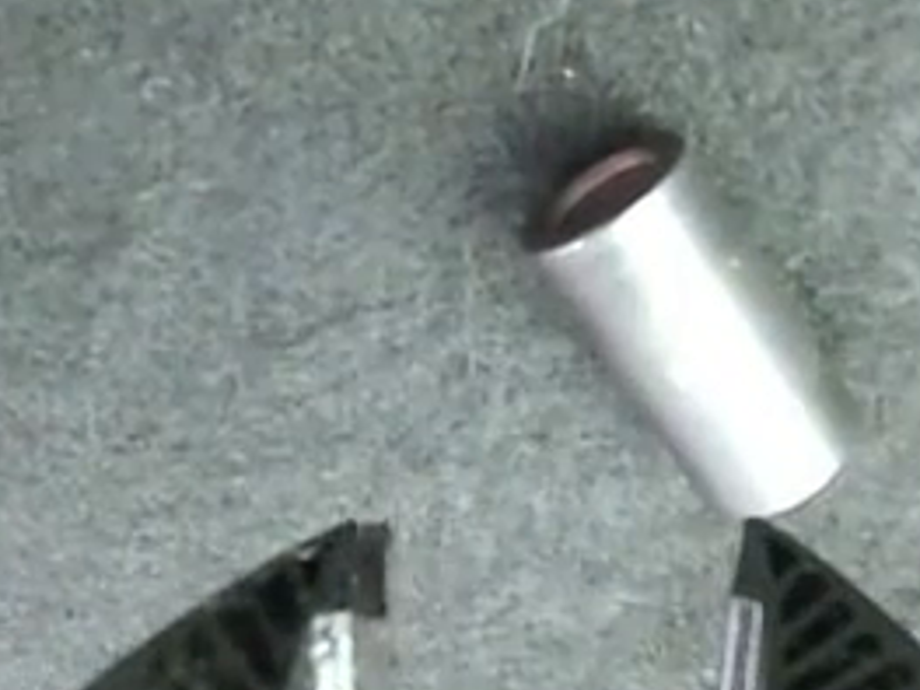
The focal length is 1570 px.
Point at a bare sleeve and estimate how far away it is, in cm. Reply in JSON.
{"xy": [690, 327], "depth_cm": 14.6}
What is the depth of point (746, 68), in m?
0.147
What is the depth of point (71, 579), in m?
0.184
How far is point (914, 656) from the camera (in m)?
0.113
